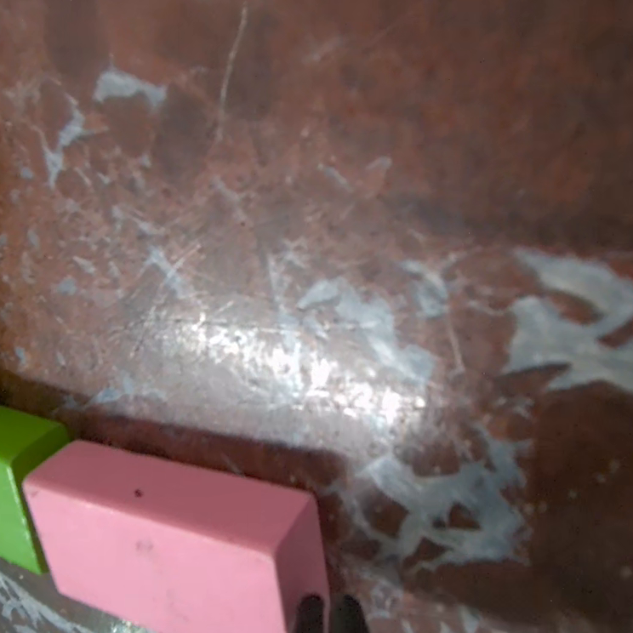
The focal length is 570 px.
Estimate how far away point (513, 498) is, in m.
0.085
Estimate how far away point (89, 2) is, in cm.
8.9
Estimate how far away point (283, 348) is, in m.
0.095
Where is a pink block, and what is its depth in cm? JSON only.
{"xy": [186, 548], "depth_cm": 10.0}
